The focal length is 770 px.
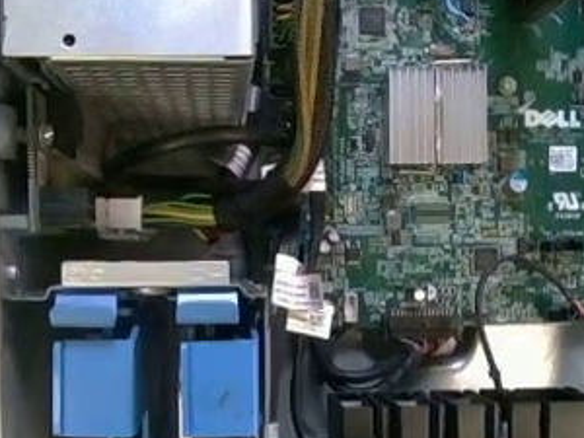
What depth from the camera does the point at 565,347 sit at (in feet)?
1.212

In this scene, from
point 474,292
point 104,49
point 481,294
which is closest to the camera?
point 104,49

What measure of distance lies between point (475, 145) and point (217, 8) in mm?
178

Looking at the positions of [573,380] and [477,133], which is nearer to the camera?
[477,133]

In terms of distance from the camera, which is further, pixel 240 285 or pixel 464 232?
pixel 464 232

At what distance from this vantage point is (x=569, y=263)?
358 mm

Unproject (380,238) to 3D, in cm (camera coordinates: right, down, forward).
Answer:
(4.0, 0.9, 35.0)

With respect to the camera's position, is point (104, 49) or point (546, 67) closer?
point (104, 49)

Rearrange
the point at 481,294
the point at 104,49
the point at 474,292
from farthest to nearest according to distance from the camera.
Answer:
the point at 474,292, the point at 481,294, the point at 104,49

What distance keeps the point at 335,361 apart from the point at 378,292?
0.037 m

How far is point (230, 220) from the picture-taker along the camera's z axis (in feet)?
0.904

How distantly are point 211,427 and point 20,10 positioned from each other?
0.385 ft

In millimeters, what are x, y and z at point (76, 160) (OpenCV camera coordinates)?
(-67, -18, 240)

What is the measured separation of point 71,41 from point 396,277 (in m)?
0.200

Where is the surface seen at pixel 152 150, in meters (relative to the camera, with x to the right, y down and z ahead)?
(-0.047, -0.023, 0.262)

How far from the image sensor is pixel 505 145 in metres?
0.356

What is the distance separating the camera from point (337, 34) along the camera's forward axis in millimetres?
271

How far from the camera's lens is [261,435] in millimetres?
210

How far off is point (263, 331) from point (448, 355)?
0.598ft

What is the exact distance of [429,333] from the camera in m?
0.346

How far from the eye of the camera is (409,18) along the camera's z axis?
0.355 metres

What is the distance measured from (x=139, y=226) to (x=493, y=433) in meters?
0.146

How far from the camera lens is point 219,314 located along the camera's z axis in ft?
0.652
